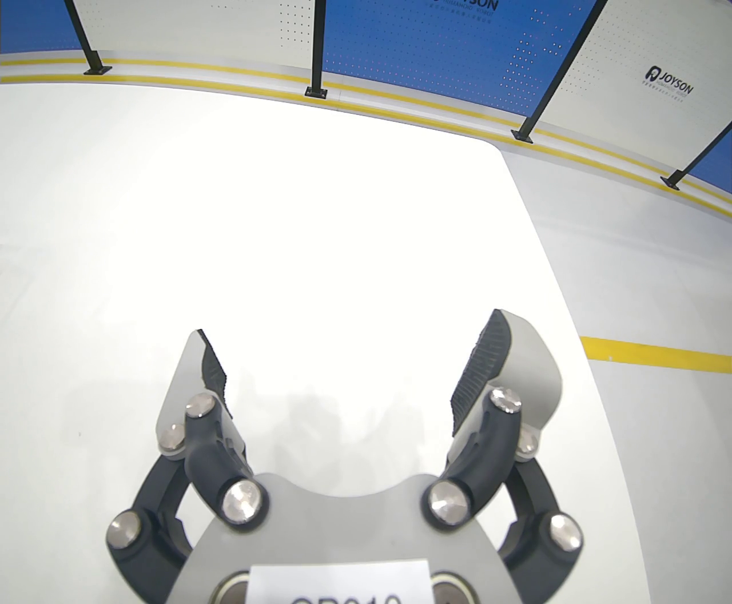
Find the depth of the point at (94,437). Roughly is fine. 16 cm
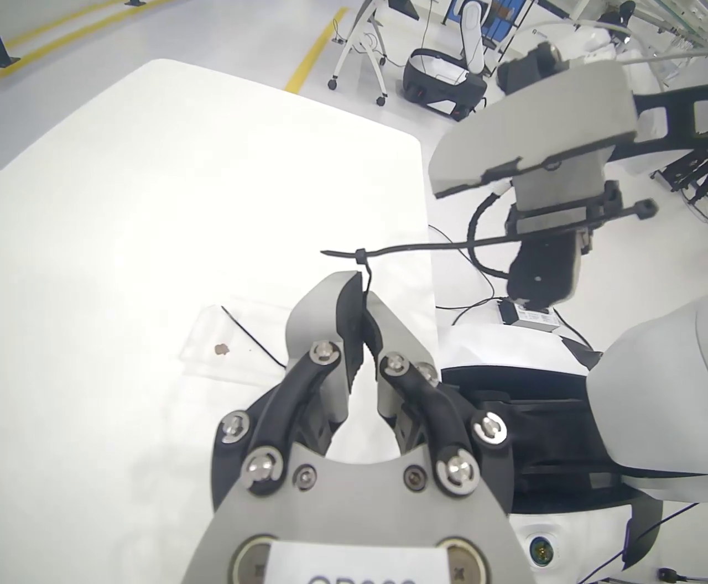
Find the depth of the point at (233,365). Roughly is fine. 26 cm
